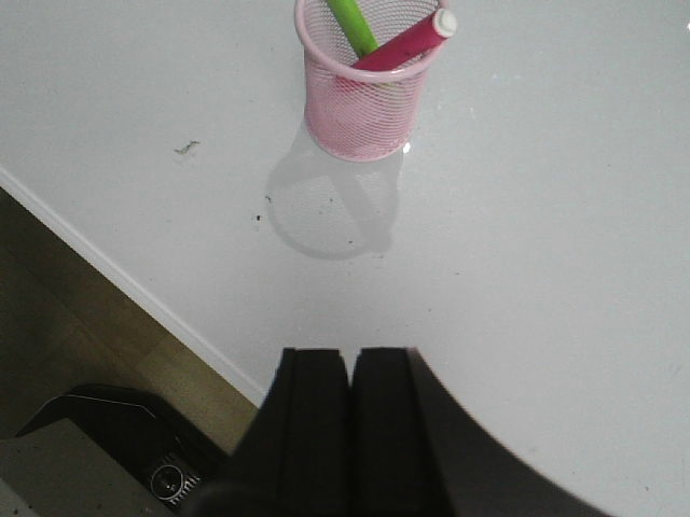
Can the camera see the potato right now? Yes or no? No.
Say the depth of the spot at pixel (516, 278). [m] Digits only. 0.363
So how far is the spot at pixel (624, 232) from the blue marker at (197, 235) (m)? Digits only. Not in this picture.
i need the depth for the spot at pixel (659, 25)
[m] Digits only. 0.458
